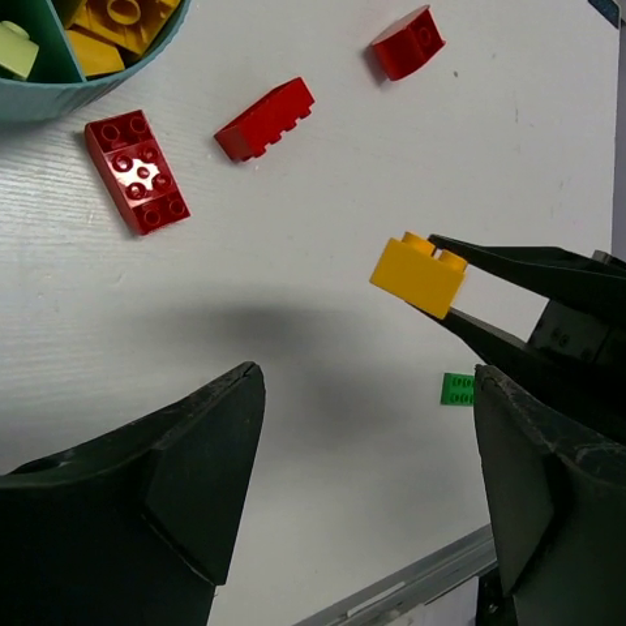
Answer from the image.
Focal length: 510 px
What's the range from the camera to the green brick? Approx. 51.7 cm.
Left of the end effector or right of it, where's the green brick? Right.
